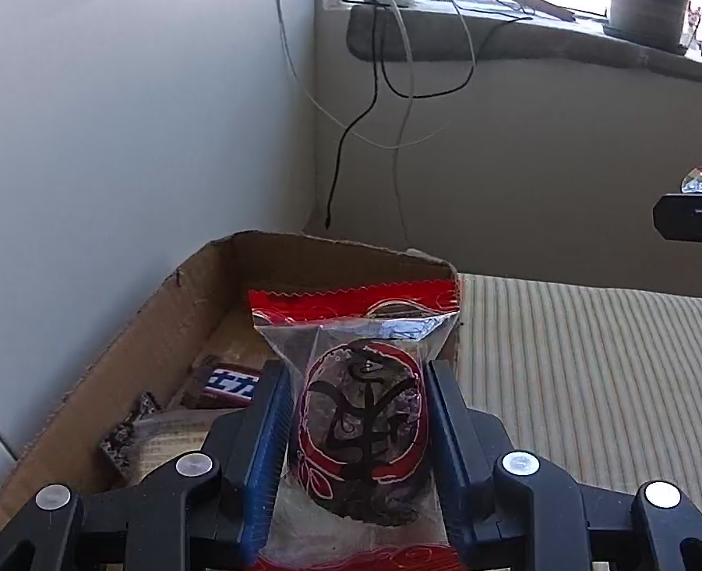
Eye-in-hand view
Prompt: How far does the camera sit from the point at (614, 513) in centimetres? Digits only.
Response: 6.7

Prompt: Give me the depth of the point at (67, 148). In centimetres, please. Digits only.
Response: 20.8

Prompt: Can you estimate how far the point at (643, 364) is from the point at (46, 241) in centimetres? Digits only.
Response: 39.2

